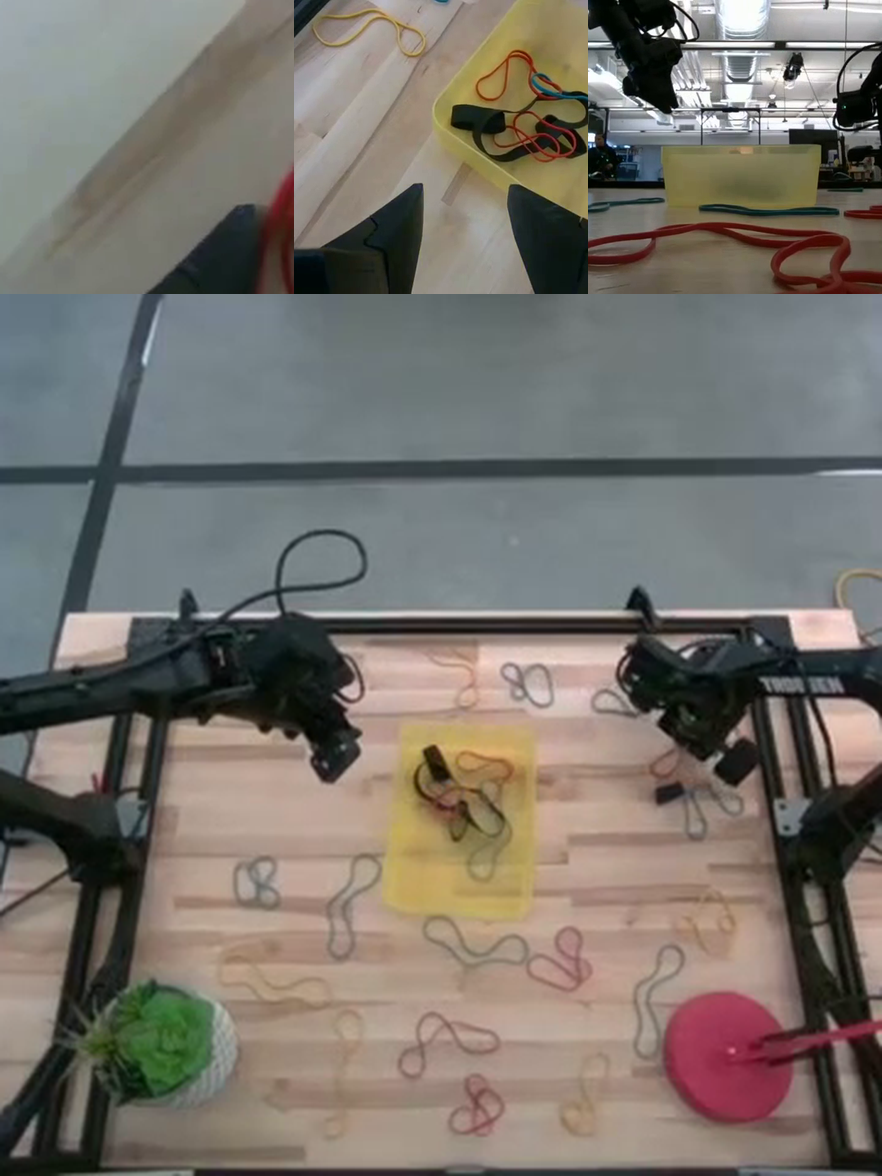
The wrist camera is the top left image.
What's the depth of pixel column 260, row 264 in this frame (centimeters)? Answer: 8.9
How far would I have to move to get from pixel column 229, row 18 to pixel column 72, row 202 in a straight line (centimeters)? Answer: 4.8
Is the separation between pixel column 265, row 17 and the camera under 23 cm? Write 1 for yes and 0 for no. Answer: 1
